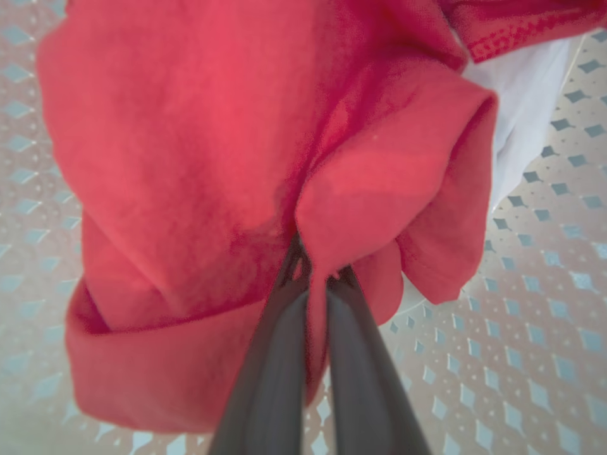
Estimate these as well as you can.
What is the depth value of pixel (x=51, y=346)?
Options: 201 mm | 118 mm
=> 118 mm
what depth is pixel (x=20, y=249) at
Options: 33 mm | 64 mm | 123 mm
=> 123 mm
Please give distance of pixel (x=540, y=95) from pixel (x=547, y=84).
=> 5 mm.
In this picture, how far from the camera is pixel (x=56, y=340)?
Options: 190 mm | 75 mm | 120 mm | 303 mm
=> 120 mm
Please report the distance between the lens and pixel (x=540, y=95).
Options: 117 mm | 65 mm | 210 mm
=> 117 mm
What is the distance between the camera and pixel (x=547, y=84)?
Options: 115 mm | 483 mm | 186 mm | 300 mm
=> 115 mm
